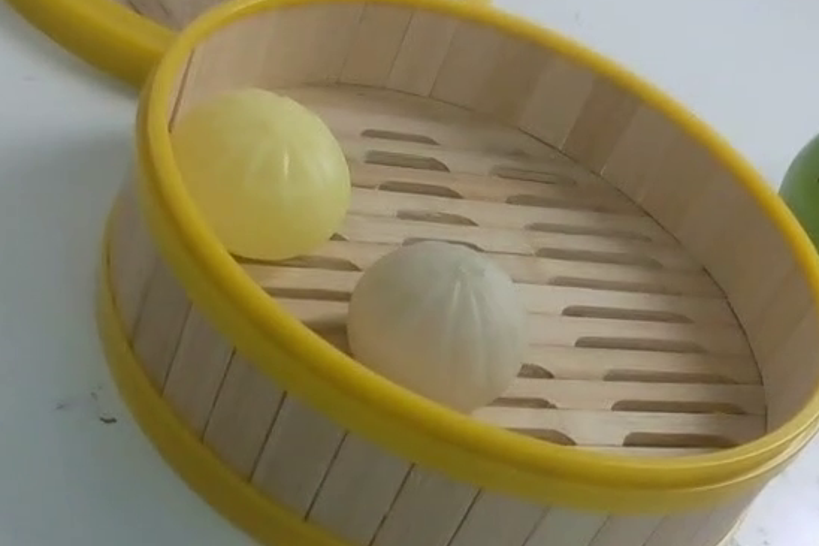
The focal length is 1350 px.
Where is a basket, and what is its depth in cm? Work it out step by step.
Location: (528, 513)
Endpoints: (136, 145), (769, 479)
Size in the image = √((769 - 136)² + (479 - 145)²) = 716 px
Actual size ≈ 19.4 cm
Distance from the camera = focal length × actual size / size in the image = 1350 × 19.4 / 716 = 36.6 cm
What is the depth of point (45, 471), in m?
0.357
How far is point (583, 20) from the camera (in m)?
0.674
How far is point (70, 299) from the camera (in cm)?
40.6
